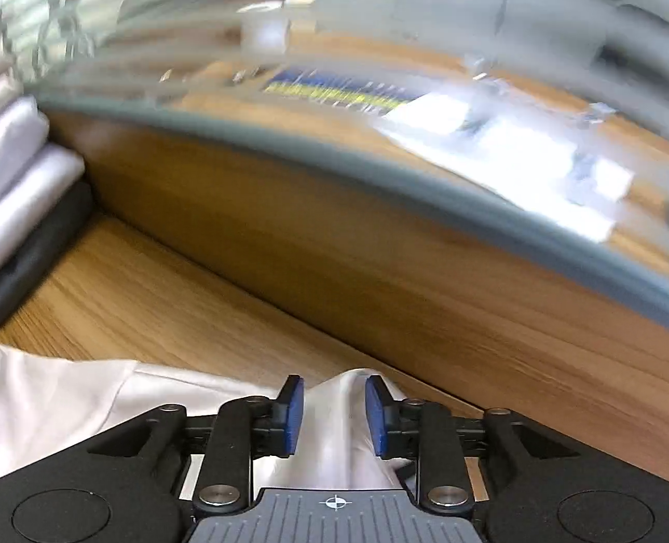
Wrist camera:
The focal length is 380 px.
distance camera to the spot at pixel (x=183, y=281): 30 cm
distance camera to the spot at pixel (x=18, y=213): 28 cm
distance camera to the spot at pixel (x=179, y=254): 32 cm
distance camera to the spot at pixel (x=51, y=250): 32 cm
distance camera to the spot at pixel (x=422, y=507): 5 cm
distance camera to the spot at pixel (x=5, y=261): 28 cm
